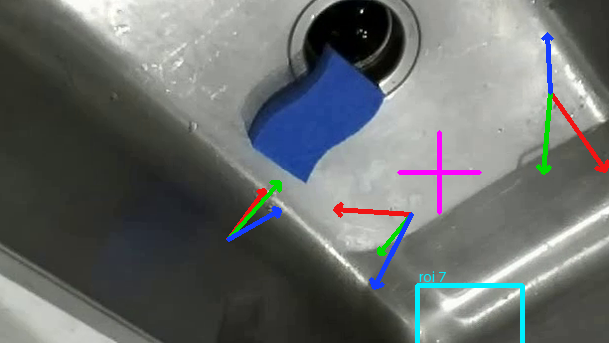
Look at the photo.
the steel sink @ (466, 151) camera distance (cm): 73.7
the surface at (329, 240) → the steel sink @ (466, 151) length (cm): 16.8
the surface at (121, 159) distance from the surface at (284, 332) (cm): 21.7
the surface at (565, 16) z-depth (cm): 63.8
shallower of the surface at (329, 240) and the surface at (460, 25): surface at (460, 25)
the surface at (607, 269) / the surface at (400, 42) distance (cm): 33.1
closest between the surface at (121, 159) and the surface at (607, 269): surface at (121, 159)
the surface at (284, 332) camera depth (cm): 67.3
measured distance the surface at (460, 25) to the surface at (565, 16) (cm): 8.9
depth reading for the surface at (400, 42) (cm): 66.7
